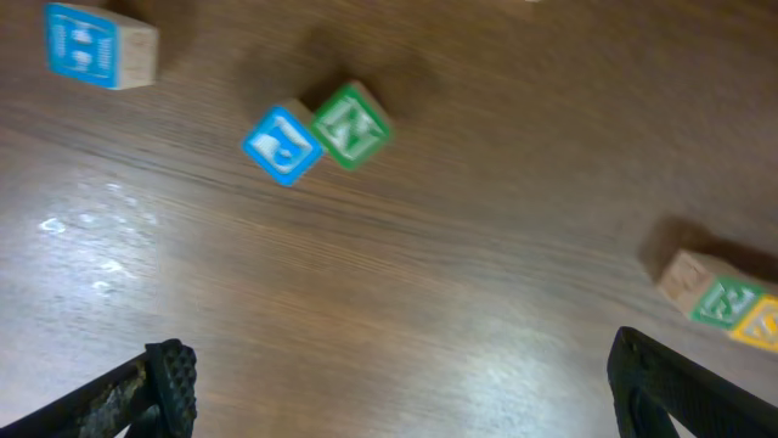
> What's the minimum gripper opening that fits around the green-faced cube at (353, 125)?
[1] 3 cm
[2] 7 cm
1
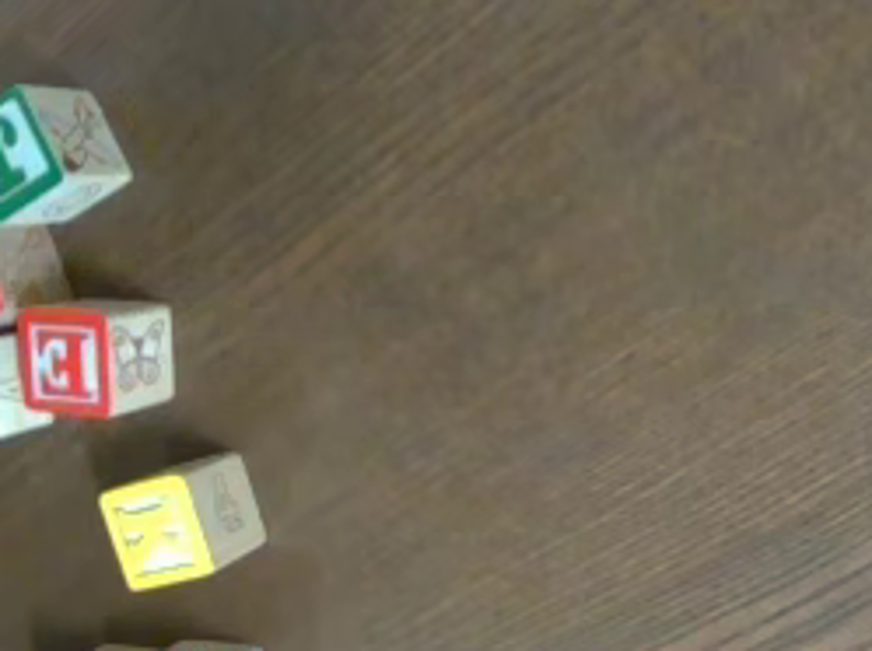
> What's the minimum gripper opening that fits around the red-faced cube at (99, 341)?
[1] 7 cm
[2] 3 cm
[3] 2 cm
[4] 4 cm
4
